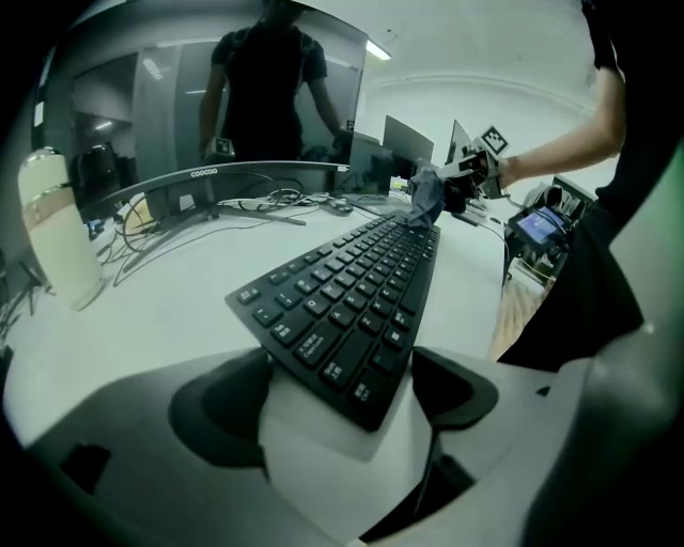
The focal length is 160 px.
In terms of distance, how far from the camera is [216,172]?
206 millimetres

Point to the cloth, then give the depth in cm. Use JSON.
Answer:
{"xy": [424, 193], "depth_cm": 30.0}

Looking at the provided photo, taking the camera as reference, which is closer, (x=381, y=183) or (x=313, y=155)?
(x=313, y=155)

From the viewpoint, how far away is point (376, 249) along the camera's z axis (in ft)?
0.65

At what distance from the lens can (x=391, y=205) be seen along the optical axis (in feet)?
1.76

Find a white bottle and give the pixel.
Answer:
(59, 230)

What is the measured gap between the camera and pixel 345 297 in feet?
0.41

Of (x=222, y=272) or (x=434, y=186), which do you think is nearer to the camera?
(x=222, y=272)

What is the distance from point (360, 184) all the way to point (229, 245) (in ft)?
1.87

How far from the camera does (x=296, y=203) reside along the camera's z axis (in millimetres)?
433

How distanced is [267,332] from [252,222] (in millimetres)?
284

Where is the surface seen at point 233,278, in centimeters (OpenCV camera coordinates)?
(-12.6, 0.7, 16.3)

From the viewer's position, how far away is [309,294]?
4.80 inches

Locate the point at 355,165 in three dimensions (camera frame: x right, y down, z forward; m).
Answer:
(0.043, -0.417, 0.555)

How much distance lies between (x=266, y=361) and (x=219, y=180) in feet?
1.60

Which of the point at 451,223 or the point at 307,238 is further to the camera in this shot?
the point at 451,223

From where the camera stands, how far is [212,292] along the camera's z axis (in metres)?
0.14

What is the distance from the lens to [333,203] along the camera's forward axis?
1.274 ft
